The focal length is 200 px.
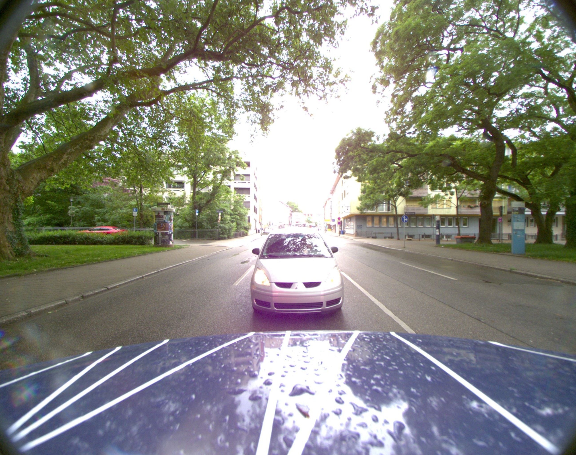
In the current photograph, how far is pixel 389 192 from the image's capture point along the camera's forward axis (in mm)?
22619

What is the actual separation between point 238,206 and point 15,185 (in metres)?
25.8

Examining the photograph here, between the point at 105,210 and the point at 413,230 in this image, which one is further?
the point at 413,230

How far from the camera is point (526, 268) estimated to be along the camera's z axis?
8.00 metres

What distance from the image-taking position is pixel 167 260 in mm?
10160

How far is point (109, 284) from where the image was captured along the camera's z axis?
6.05 m

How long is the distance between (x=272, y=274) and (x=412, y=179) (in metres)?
19.1

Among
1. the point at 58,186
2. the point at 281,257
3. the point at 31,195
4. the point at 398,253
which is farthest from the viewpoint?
the point at 58,186

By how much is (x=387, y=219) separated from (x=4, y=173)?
38.6m

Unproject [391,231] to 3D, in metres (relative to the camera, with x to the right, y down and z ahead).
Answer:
(17.67, 0.64, 34.66)

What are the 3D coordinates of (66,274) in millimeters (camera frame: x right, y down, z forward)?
(-7497, 1597, 6896)

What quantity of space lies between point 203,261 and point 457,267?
11847 millimetres

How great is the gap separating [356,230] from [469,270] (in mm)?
26711

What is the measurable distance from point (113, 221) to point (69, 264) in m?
20.8

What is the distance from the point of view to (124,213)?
81.1ft

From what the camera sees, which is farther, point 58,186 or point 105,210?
point 105,210

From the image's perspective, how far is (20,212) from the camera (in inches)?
289

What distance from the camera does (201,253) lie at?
13.0 meters

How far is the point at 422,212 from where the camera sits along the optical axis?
33076mm

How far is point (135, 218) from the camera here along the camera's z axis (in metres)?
26.9

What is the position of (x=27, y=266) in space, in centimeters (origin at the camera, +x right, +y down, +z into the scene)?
(-888, 134, 694)

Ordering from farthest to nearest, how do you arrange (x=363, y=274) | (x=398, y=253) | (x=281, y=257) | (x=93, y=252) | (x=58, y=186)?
(x=58, y=186)
(x=398, y=253)
(x=93, y=252)
(x=363, y=274)
(x=281, y=257)

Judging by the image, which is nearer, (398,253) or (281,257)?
(281,257)
